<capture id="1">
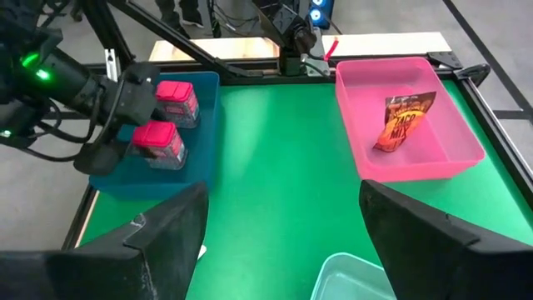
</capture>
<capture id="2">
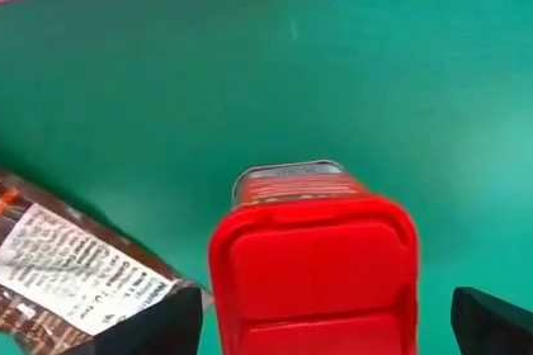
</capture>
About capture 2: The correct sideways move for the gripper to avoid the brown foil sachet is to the right.
